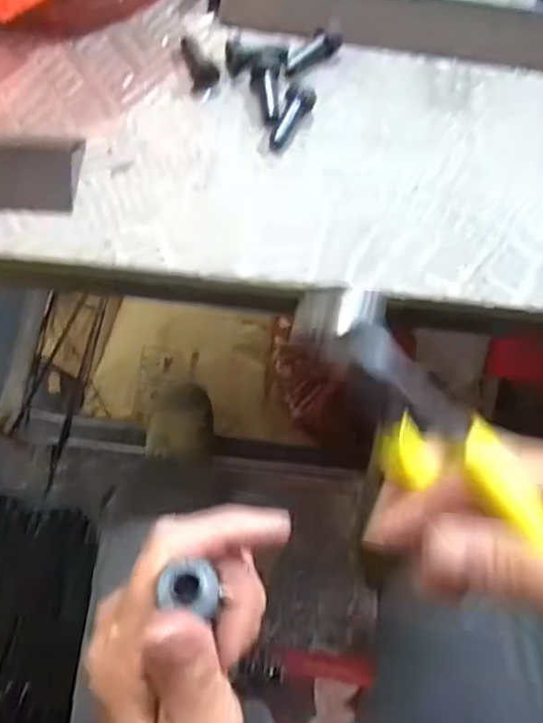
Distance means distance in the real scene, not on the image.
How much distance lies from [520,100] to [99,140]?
25.8cm

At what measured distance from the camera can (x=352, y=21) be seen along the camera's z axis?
0.410m

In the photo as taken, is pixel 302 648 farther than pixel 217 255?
Yes

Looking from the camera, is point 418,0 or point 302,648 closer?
point 418,0

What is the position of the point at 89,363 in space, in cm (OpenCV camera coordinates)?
(-30.0, 0.3, 104.1)

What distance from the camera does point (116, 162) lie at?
35.4cm

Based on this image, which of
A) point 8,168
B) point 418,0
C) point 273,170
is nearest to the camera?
point 8,168

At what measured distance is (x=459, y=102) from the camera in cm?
38.7

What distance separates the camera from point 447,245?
0.349 meters

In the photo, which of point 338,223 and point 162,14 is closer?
point 338,223

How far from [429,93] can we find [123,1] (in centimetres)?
19.6

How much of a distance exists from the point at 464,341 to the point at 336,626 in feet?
1.689

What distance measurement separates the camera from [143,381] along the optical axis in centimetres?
101.6

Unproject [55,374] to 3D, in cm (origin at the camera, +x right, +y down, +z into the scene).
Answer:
(-40.0, 2.4, 116.7)

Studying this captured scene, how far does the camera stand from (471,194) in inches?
14.29

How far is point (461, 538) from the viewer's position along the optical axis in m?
0.220

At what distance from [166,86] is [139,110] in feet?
0.079

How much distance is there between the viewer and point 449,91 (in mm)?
389

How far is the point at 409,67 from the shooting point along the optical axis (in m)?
0.394

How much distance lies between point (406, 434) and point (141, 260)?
0.572 ft

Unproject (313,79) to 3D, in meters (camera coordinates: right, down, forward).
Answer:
(0.025, -0.173, 0.385)

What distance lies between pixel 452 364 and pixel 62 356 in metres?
0.687

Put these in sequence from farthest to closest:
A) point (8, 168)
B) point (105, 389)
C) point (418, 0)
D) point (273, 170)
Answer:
point (105, 389)
point (418, 0)
point (273, 170)
point (8, 168)
